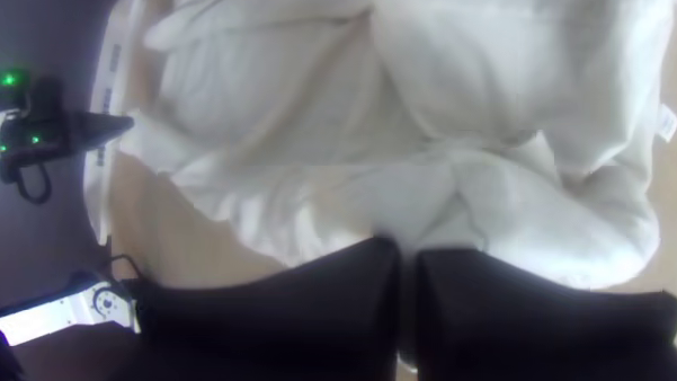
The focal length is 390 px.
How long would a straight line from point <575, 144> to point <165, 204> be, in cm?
51.0 cm
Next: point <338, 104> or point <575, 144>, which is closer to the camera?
point <575, 144>
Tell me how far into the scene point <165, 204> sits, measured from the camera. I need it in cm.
51.7 cm
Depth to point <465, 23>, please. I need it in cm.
21.1 cm
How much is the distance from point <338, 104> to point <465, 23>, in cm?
11.2 cm
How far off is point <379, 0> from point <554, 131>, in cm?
15.1 cm
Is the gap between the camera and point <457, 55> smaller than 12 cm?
no
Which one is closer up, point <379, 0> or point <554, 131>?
point <554, 131>
